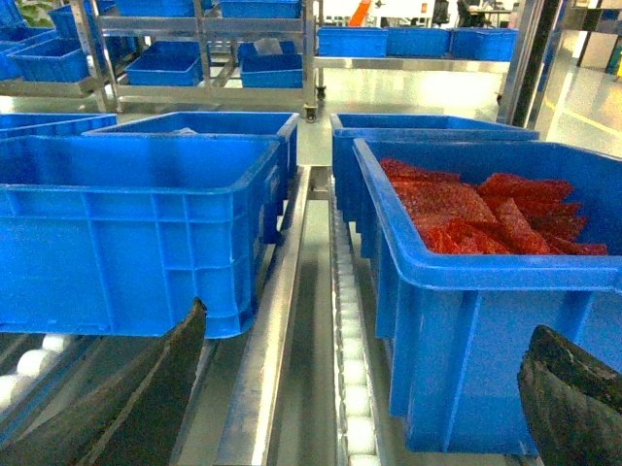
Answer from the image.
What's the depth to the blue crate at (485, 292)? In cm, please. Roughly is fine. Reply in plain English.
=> I'd estimate 22 centimetres.
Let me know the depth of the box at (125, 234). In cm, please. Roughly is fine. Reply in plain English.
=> It's 35 centimetres away.
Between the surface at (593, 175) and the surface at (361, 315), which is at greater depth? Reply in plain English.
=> The surface at (593, 175), I'd say.
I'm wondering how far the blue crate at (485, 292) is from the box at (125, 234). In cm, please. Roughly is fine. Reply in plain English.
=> I'd say 30 centimetres.
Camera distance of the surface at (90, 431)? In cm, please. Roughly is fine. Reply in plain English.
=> Somewhere near 6 centimetres.
